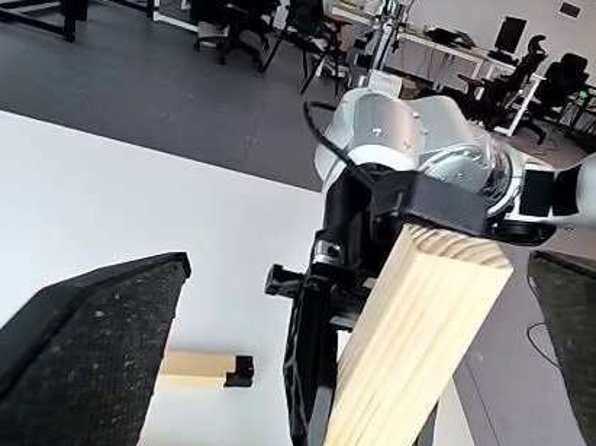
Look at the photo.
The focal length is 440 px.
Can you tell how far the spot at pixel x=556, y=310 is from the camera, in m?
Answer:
0.083 meters
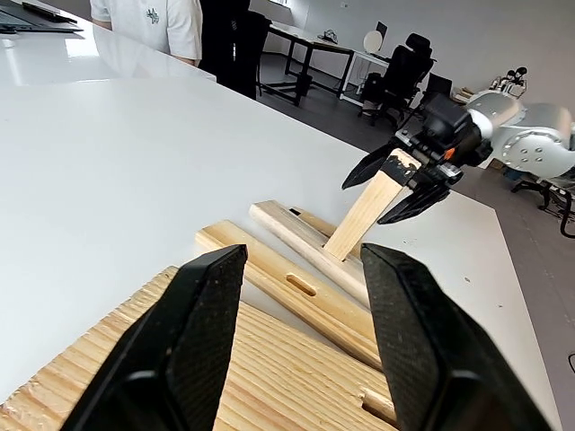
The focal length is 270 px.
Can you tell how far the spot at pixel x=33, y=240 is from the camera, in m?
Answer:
0.226 meters
